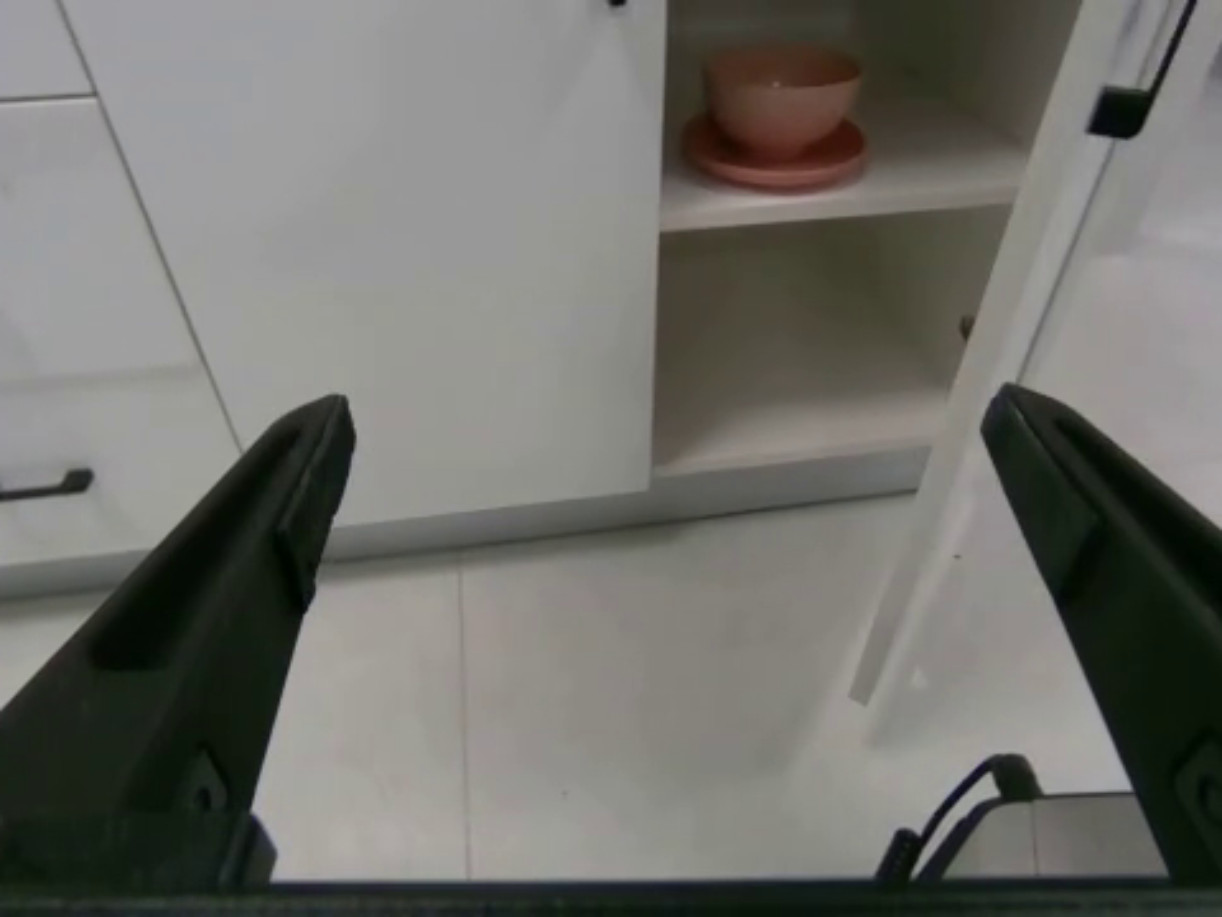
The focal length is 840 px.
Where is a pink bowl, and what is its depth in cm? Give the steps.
Pixel: (785, 92)
Endpoints: (709, 103), (851, 103)
Size in the image = 851 - 709 = 142 px
Actual size: about 12.3 cm
Depth = focal length * actual size / size in the image = 840 * 12.3 / 142 = 72.8 cm
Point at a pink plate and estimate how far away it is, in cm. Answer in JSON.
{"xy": [775, 161], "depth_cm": 73.2}
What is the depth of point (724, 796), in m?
0.731
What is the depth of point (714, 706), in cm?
79.6
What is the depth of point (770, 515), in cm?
97.0
